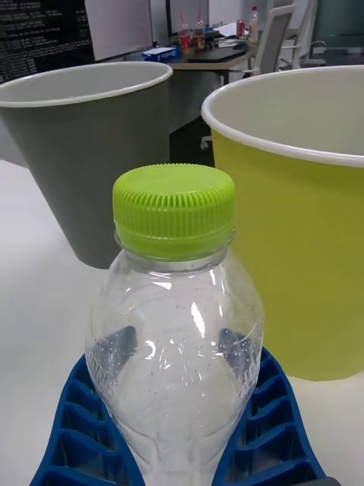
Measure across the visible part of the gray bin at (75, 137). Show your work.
Real size: about 28.1 cm
Edge pixels: (86, 65), (86, 263)
Size in pixels = 263 - 65 = 198 px
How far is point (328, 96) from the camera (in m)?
0.274
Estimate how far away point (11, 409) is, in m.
0.286
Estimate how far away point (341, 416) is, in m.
0.256
